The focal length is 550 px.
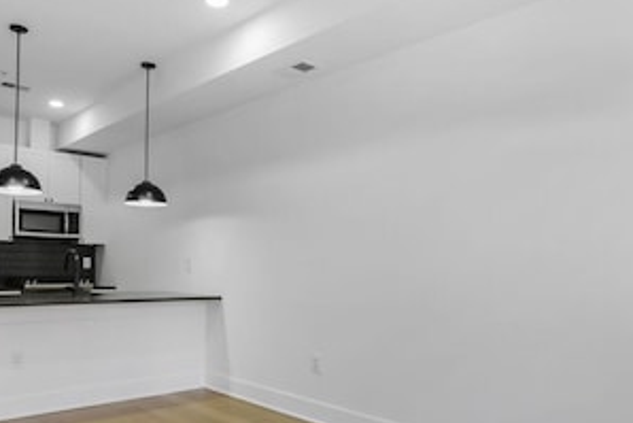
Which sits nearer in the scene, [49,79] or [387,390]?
[387,390]

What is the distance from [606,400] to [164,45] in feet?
12.2

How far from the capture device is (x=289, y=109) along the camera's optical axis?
438cm

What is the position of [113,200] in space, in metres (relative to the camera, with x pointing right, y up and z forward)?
(-2.46, 0.10, 6.43)

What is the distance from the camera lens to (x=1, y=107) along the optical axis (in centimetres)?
584

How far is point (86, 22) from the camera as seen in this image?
386cm

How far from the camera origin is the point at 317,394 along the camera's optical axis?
3.94 metres

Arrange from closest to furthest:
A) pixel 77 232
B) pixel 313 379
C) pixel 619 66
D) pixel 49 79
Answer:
pixel 619 66
pixel 313 379
pixel 49 79
pixel 77 232

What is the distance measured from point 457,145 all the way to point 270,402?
240cm

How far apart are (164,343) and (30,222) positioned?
8.25 feet

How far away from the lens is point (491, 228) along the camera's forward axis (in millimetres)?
3176

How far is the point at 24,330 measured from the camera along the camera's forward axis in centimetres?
380

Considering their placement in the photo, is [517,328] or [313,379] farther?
[313,379]

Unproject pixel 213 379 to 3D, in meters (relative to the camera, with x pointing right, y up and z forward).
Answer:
(-0.96, -1.54, 4.80)

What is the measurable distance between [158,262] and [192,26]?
2.61 m

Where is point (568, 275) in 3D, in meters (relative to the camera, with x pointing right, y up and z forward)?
(1.24, -0.34, 2.88)

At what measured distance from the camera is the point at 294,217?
4270mm

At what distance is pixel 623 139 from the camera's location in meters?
2.78

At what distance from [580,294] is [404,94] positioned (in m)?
1.59

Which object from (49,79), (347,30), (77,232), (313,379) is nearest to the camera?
(347,30)

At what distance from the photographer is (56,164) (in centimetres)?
624

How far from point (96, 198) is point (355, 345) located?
4.18 m
